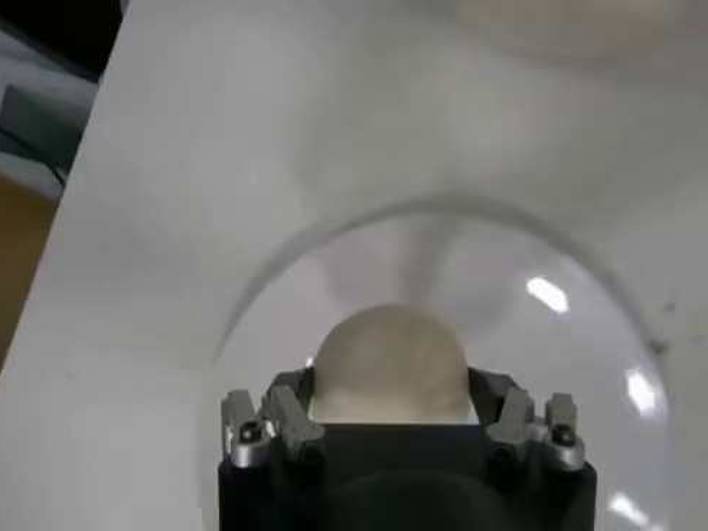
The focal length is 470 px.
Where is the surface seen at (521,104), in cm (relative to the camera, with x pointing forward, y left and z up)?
(34.8, -12.5, 12.0)

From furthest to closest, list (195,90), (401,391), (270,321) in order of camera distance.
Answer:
1. (195,90)
2. (270,321)
3. (401,391)

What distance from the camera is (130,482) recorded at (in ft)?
1.08

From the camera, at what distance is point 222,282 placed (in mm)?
339

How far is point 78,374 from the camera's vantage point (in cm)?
33.2

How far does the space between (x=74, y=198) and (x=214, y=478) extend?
219mm

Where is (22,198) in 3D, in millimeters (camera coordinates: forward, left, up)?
(1086, 751, 152)

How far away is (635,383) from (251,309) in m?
0.27

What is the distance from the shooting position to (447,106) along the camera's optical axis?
34.8 centimetres

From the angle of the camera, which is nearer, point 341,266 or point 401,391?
point 401,391

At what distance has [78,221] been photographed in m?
0.34

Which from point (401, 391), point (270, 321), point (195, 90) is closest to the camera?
point (401, 391)

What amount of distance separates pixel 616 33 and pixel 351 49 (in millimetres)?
201

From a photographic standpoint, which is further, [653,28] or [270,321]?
[653,28]

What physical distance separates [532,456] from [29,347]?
13.28 inches

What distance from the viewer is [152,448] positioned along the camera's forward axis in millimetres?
330

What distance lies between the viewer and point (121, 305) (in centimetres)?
33.6

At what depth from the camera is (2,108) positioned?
0.86 m

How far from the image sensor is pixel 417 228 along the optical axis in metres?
0.32

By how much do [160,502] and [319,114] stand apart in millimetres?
295

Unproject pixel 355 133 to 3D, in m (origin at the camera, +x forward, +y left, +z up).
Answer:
(0.346, -0.001, 0.096)

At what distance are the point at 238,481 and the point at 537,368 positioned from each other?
25.6cm
